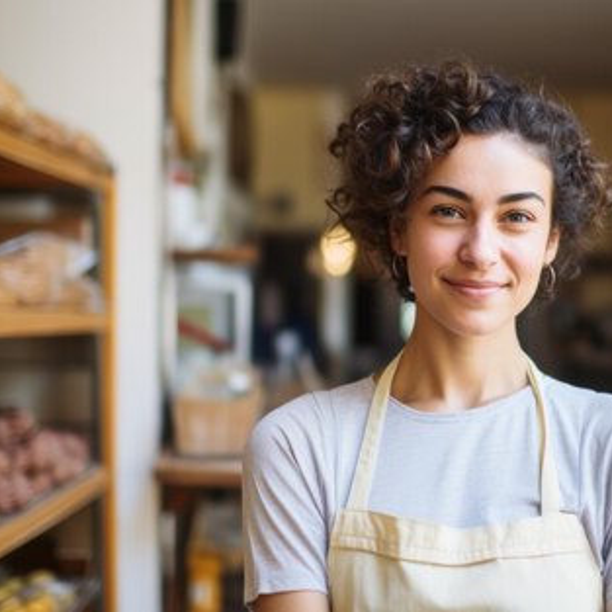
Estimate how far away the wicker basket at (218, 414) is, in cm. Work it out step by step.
Edges: (171, 406), (263, 406)
Physical size: about 25.0 cm
Size in pixels = 263 - 171 = 92 px
Focal length: about 900 px
Distance from the camera = focal length * physical size / size in pixels = 900 * 25.0 / 92 = 244.6 cm
